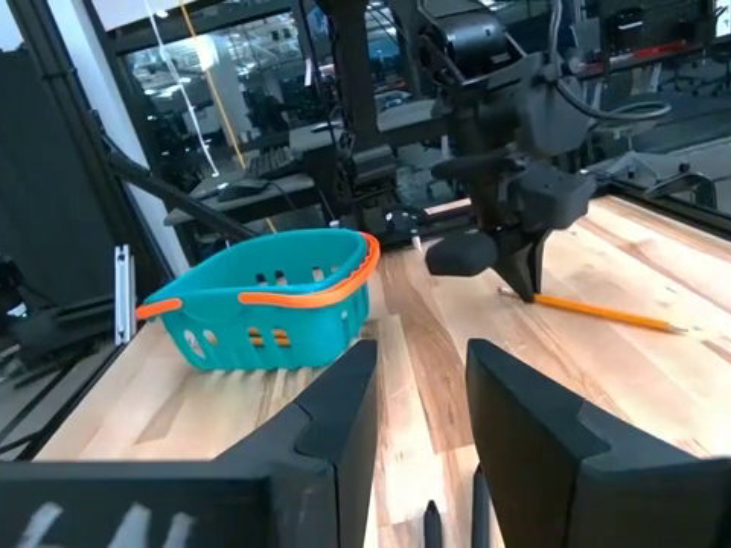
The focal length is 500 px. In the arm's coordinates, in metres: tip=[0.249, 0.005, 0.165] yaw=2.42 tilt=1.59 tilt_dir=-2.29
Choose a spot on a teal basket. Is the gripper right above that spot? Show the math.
Teal basket: pixel (265, 309)
Going straight down, the gripper lands: below the picture
Error right in the picture ≈ -0.142 m
Error up in the picture ≈ 0.325 m
Picture right, in the arm's axes = (cos(yaw), sin(yaw)) = (cos(2.42), sin(2.42)) = (-0.751, 0.661)
Picture up, in the arm's axes = (-sin(yaw), cos(yaw)) = (-0.661, -0.751)
Move = error right × picture right + error up × picture up = -0.142 × (-0.751, 0.661) + 0.325 × (-0.661, -0.751) = (-0.108, -0.338) m
New position = tip + move = (0.249, 0.005) + (-0.108, -0.338) = (0.141, -0.333) m
Distance to move = √((-0.108)² + (-0.338)²) = 0.355 m
Lined up (within 0.02 m)? 0.355 ≥ 0.02, so no
